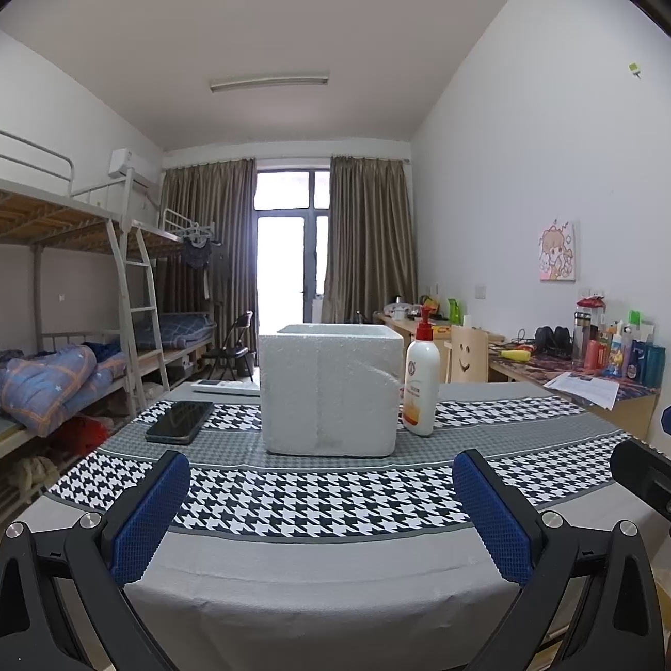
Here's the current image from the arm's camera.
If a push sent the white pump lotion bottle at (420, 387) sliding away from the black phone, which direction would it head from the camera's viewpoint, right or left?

right

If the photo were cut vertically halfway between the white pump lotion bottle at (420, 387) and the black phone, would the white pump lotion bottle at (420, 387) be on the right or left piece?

right

